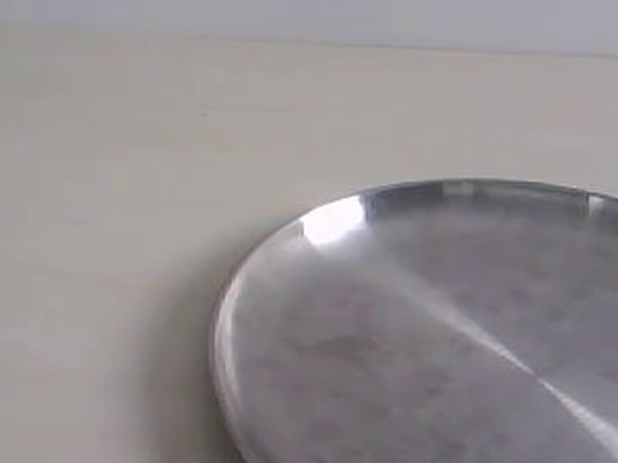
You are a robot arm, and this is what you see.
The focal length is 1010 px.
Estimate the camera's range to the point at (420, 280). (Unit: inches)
17.9 inches

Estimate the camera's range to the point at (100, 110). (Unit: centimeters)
59.0 centimeters

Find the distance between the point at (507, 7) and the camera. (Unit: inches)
26.7 inches

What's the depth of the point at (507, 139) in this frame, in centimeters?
58.8 centimeters

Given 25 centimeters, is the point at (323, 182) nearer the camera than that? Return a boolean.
false

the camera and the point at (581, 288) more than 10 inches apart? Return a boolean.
true

